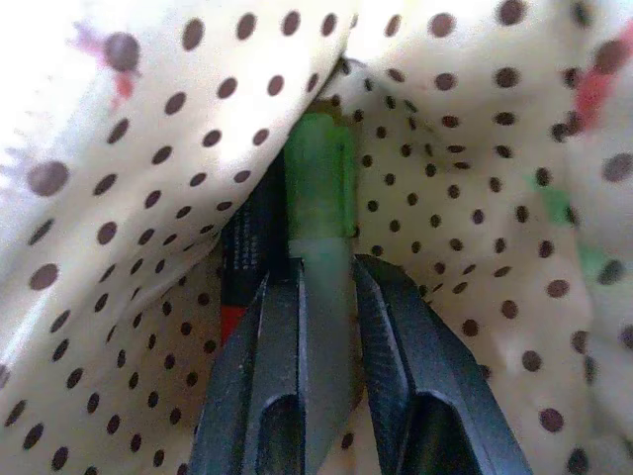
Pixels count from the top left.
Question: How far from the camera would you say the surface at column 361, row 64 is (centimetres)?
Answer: 8 centimetres.

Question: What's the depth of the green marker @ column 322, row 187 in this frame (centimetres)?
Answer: Somewhere near 10 centimetres.

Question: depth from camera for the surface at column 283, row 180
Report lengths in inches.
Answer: I'd estimate 4 inches.

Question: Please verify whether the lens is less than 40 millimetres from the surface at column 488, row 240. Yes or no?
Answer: No.

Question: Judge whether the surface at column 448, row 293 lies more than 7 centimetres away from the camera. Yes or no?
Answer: Yes.

